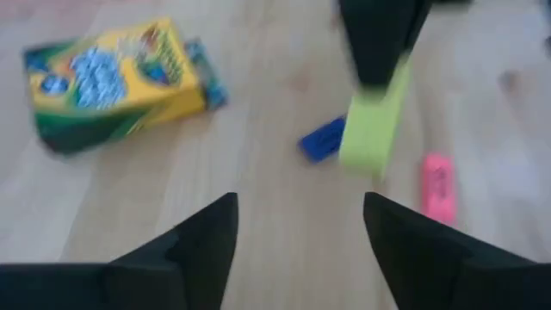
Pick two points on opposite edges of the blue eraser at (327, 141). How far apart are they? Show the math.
Actual span ≈ 2.2 cm
Edges: (320, 127), (334, 153)
Apparent span = √((334 - 320)² + (153 - 127)²) = 30 px
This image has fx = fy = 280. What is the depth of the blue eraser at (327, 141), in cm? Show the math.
Depth = focal length × actual span / apparent span = 280 × 2.2 / 30 = 20.5 cm
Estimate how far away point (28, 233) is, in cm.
16.0
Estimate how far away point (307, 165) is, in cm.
20.1
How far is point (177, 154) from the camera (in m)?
0.19
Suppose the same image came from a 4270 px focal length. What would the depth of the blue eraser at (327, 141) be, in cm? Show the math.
Depth = focal length × actual span / apparent span = 4270 × 2.2 / 30 = 313.1 cm
